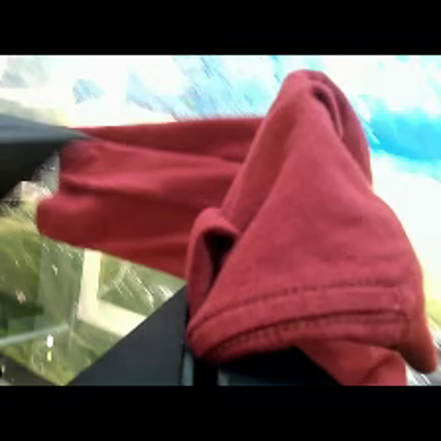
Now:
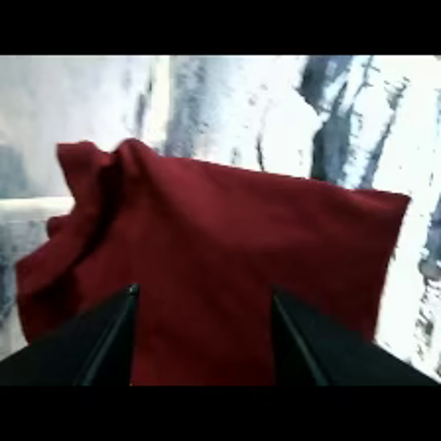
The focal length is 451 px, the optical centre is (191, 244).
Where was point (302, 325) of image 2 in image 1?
on the gripper
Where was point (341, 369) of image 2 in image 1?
on the gripper
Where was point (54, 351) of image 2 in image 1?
on the gripper
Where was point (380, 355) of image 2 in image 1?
on the gripper
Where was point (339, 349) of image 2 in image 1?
on the gripper
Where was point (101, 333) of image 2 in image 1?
on the gripper
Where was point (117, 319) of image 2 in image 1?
on the gripper
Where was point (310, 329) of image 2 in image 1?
on the gripper
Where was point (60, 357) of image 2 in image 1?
on the gripper
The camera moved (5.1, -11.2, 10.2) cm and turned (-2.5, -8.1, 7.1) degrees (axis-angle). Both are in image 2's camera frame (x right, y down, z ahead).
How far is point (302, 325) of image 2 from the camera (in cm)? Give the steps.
Same point in image 1: it moves with the camera, so can't triangulate
Depth ~ 13.0 cm
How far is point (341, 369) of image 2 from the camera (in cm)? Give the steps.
Same point in image 1: it moves with the camera, so can't triangulate
Depth ~ 10.6 cm
